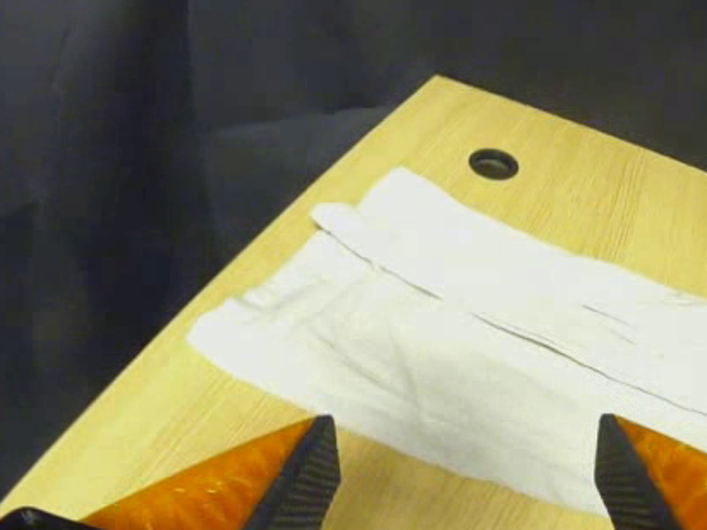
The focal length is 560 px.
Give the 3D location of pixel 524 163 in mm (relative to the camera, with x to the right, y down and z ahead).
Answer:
(187, -126, 575)

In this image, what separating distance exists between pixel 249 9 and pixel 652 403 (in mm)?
656

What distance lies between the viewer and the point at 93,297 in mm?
763

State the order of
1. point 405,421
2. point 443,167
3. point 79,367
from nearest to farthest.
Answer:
point 405,421
point 443,167
point 79,367

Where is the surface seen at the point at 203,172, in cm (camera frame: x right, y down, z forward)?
(-21.7, -14.2, 75.4)

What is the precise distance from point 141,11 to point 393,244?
437mm

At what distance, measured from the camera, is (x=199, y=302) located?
449 mm

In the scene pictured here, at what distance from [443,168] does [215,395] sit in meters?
0.354

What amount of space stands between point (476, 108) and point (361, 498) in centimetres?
51.8

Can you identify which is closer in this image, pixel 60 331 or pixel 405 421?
pixel 405 421

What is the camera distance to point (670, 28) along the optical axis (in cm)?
42.5

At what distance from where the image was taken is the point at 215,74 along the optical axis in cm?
66.0

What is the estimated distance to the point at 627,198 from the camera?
540 millimetres

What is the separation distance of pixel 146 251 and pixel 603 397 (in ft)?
2.158

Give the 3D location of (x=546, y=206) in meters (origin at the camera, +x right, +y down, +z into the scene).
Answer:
(0.199, -0.067, 0.538)

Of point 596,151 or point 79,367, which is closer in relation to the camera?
point 596,151

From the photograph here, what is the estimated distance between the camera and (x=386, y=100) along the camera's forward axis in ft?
2.385

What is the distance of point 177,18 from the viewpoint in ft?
1.955

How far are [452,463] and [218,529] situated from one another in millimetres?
285

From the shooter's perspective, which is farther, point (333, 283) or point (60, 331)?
point (60, 331)

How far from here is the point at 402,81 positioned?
692mm

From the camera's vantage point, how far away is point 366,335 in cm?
42.4

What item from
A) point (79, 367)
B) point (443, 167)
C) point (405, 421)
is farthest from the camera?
point (79, 367)
